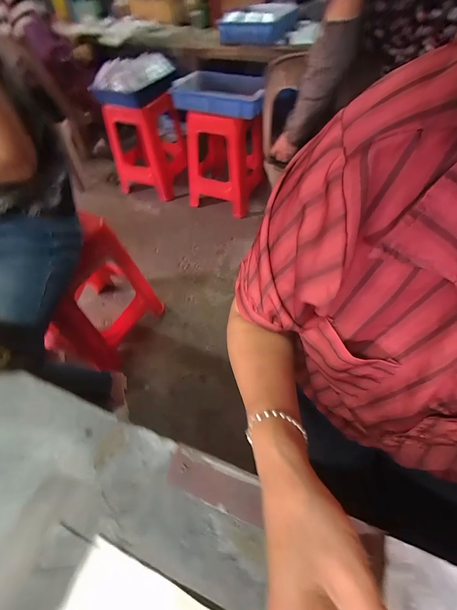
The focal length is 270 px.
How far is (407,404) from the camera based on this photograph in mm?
240

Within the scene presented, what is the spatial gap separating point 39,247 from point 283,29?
5.657 feet

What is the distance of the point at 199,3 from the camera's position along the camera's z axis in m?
1.620

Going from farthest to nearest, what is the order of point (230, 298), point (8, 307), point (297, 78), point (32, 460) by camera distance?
point (230, 298) → point (297, 78) → point (8, 307) → point (32, 460)

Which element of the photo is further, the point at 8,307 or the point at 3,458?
the point at 8,307

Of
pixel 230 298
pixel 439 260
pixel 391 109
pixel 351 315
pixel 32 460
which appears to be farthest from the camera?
pixel 230 298

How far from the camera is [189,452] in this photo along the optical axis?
276 millimetres

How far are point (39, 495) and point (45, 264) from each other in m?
0.482

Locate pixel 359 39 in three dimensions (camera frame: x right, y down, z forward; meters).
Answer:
(0.313, -0.633, 0.638)

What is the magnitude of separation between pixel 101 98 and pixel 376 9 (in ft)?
4.486

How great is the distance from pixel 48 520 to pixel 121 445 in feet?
0.279

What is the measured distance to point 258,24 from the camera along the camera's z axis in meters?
1.326

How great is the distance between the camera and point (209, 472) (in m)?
0.266

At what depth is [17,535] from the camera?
252 millimetres

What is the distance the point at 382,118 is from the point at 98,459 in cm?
36.8

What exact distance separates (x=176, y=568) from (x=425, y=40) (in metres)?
0.972

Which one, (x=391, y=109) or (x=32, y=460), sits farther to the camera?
(x=32, y=460)

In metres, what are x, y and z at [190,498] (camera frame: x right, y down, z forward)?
(-0.037, 0.185, 0.254)

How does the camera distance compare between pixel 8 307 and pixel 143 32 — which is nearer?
pixel 8 307

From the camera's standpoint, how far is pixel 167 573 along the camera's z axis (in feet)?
0.747

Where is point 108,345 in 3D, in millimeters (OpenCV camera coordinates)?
(-404, 137, 896)

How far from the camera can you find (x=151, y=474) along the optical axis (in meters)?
0.268

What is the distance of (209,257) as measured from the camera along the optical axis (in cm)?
141.6
